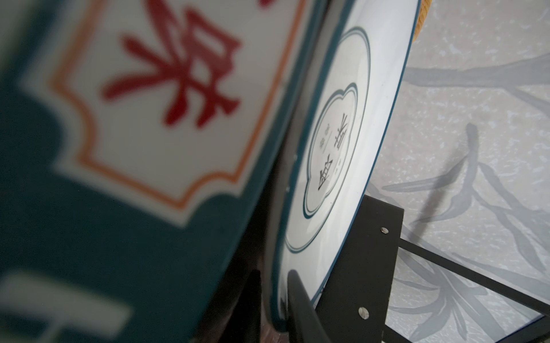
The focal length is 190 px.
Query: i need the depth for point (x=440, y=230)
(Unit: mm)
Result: approximately 386 mm
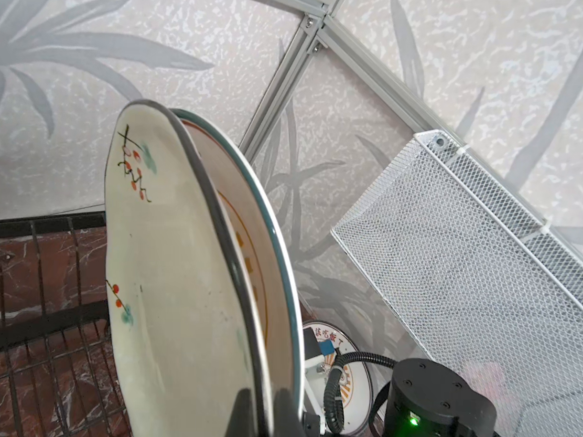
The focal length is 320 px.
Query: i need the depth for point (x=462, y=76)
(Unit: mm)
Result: approximately 454 mm
